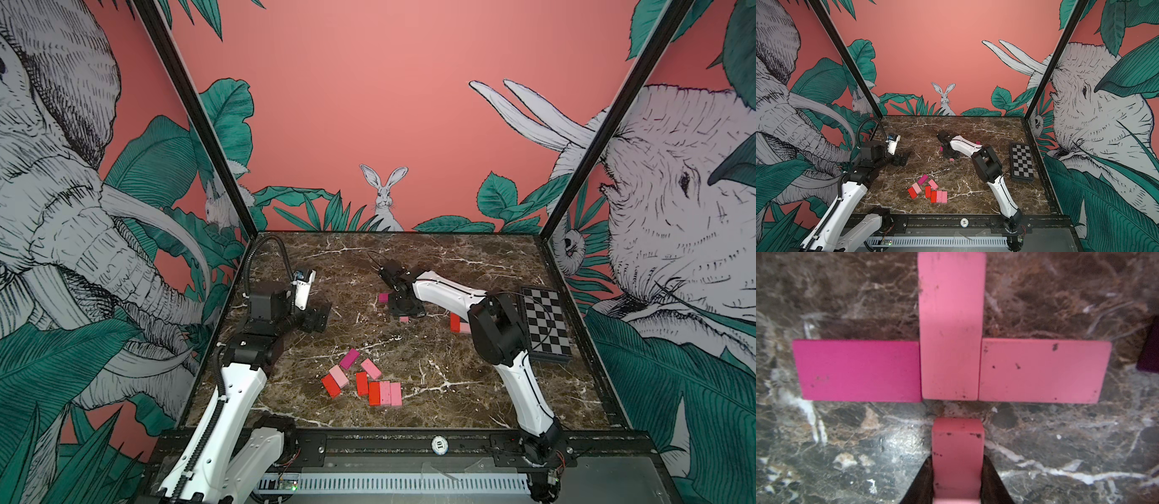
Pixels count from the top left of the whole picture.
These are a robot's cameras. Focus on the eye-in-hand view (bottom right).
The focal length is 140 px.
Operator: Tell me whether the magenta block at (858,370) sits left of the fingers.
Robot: yes
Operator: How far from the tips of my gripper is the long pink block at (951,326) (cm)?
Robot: That's about 8.0 centimeters.
